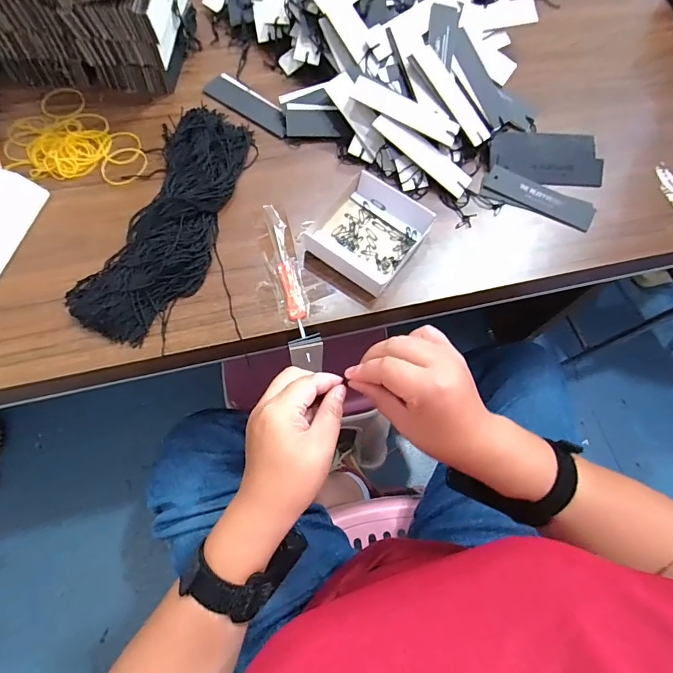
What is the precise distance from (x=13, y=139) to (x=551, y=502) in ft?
2.19

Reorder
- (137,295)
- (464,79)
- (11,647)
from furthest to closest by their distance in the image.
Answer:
1. (11,647)
2. (464,79)
3. (137,295)

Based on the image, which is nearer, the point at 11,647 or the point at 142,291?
the point at 142,291

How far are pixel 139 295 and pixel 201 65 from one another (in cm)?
34.4

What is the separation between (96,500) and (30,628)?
29.2 cm

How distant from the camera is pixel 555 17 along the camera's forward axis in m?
0.61

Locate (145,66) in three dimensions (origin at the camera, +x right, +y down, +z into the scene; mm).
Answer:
(-222, -314, 484)

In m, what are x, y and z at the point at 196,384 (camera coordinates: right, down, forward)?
(-0.345, 0.119, 1.025)

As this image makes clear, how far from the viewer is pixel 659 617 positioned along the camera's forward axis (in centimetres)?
21.0

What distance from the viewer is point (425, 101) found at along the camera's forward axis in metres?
0.48

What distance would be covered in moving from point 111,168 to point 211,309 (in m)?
0.22

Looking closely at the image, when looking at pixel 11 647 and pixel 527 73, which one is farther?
pixel 11 647

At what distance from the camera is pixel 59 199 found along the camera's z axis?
1.468ft

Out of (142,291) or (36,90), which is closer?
(142,291)

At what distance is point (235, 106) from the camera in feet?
1.69

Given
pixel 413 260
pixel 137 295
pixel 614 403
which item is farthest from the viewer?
pixel 614 403

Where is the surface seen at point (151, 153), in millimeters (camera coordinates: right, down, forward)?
(-215, -213, 483)

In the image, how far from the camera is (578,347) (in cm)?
117.6

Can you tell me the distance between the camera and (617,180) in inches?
19.33

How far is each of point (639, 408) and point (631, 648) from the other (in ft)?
3.91

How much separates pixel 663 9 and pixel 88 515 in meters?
1.49

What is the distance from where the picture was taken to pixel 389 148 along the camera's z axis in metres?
0.47

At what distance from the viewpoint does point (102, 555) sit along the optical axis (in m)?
0.99
